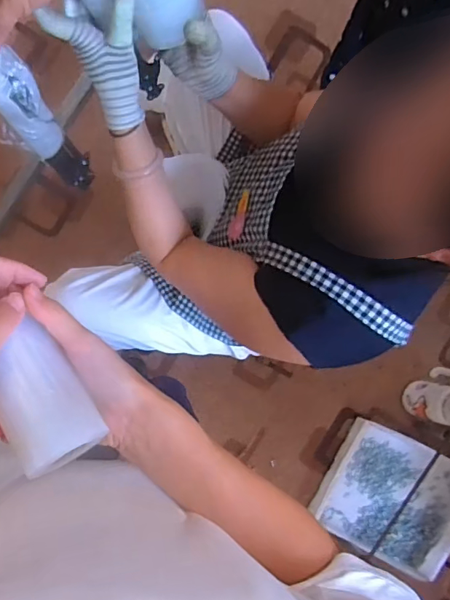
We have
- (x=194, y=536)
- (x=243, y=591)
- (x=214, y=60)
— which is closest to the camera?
(x=243, y=591)

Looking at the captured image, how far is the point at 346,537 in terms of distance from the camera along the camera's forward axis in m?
1.273

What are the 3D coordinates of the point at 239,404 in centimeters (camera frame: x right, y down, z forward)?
(3.2, 30.6, 133.6)

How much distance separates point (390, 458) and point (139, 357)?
29.85 inches

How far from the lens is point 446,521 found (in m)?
1.350

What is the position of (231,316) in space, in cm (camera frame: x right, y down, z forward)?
(0.5, 2.8, 67.9)

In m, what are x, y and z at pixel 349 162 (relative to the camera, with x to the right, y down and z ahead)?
(0.116, -0.130, 0.507)

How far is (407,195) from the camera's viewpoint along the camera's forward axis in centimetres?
45.7

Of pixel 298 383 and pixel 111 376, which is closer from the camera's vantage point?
pixel 111 376

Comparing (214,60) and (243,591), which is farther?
(214,60)

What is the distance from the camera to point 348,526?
1.340 meters

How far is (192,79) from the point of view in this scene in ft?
2.200

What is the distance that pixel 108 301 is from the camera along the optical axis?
2.655 ft

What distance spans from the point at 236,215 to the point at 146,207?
0.128m

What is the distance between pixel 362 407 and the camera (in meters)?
1.372

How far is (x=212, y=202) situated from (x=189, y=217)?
0.077m

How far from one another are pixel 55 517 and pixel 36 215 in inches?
40.93

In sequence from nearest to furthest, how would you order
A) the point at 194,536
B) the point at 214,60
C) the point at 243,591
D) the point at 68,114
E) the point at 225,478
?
the point at 243,591, the point at 194,536, the point at 225,478, the point at 214,60, the point at 68,114

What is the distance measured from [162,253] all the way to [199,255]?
0.211 feet

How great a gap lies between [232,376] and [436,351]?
1.857 feet

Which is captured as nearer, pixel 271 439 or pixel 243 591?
pixel 243 591

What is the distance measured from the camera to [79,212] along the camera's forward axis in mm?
1260

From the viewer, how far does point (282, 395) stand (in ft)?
4.339
